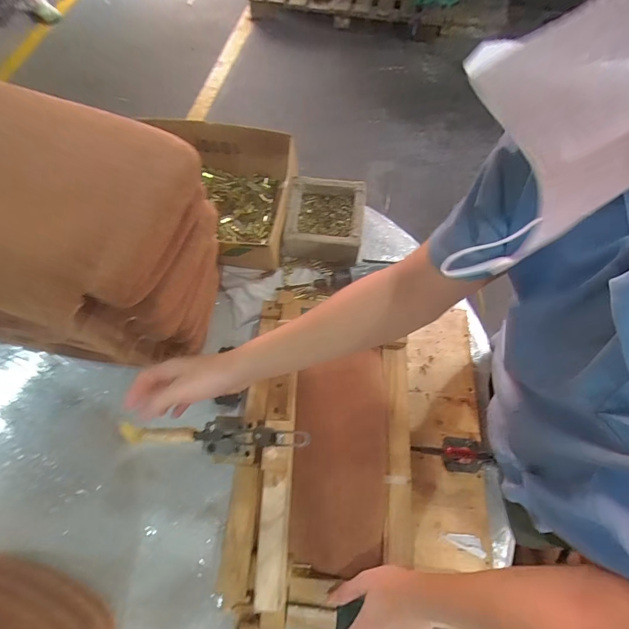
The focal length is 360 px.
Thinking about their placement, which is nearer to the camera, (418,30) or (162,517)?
(162,517)

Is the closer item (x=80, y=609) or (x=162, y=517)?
(x=80, y=609)

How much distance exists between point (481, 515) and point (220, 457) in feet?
1.464

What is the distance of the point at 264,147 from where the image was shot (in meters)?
0.818

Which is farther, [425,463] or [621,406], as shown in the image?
[425,463]

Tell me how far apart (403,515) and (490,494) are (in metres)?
0.174

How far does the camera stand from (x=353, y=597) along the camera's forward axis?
19.61 inches

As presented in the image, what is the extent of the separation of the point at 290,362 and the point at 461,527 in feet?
1.395

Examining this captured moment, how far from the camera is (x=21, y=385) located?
702mm

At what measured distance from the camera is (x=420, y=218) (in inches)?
67.97

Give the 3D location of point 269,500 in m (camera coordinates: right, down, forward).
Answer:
(-0.065, 0.269, 0.514)

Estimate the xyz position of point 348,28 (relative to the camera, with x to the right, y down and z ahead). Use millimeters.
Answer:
(185, -1553, 1933)

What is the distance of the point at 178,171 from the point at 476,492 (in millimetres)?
660

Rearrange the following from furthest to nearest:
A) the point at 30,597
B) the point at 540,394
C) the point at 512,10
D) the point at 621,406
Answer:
the point at 512,10
the point at 30,597
the point at 540,394
the point at 621,406

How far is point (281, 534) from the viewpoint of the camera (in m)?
0.500

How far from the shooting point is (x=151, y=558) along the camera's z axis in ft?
1.936

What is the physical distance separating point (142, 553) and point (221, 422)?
26.8 centimetres

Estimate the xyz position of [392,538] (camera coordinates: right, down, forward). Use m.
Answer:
(0.121, 0.348, 0.553)

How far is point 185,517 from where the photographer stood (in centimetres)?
61.2

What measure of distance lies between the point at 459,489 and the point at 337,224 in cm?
56.4

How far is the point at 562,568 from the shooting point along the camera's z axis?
1.094 feet

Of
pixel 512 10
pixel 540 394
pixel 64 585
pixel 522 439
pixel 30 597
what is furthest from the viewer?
pixel 512 10

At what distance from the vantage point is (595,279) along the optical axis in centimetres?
23.9
